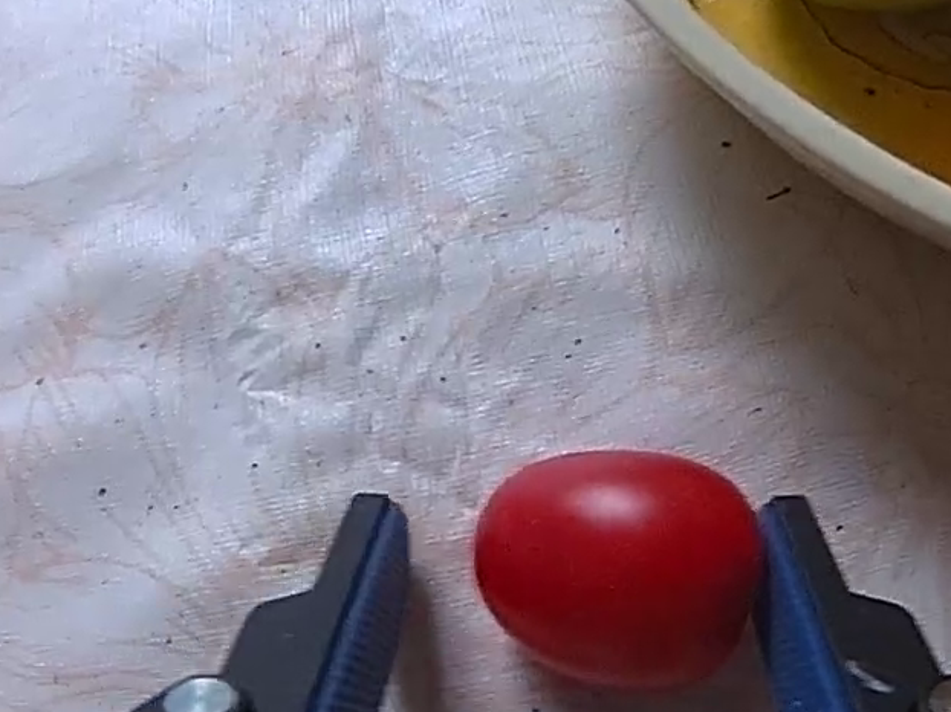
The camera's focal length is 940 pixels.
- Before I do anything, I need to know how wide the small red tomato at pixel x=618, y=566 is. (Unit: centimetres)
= 3.4
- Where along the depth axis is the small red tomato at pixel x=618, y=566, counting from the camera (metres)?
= 0.101
